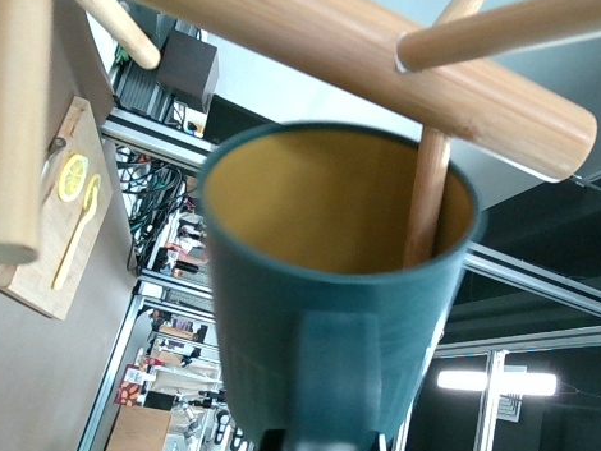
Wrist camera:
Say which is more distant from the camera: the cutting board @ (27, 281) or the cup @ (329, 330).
the cutting board
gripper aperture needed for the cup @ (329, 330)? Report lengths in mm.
61 millimeters
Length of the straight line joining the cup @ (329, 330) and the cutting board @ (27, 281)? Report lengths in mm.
607 millimeters
